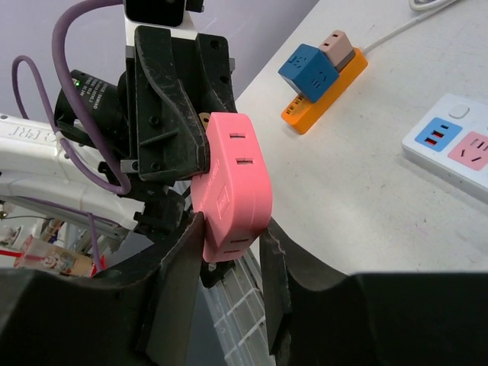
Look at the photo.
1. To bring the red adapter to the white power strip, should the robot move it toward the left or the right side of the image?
Right.
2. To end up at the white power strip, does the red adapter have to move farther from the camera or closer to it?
Farther.
